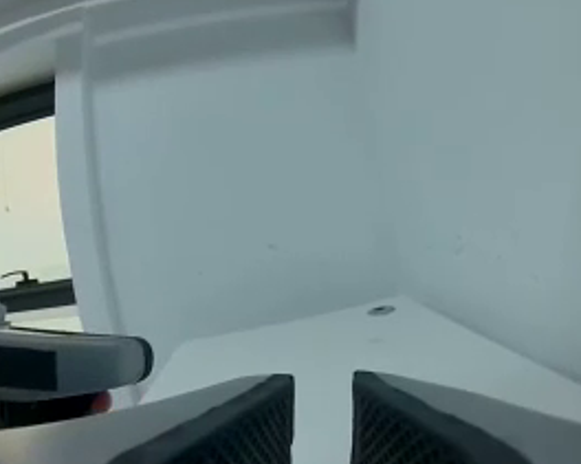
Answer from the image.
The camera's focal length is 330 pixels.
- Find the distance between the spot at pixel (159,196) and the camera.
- 103.3 cm
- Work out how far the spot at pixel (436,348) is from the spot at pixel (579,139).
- 39.2 cm
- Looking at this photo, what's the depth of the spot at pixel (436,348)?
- 52.0 cm
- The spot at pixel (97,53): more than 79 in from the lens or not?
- No
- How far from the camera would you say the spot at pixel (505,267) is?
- 51.6 cm
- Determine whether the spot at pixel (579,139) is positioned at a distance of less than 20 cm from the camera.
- No
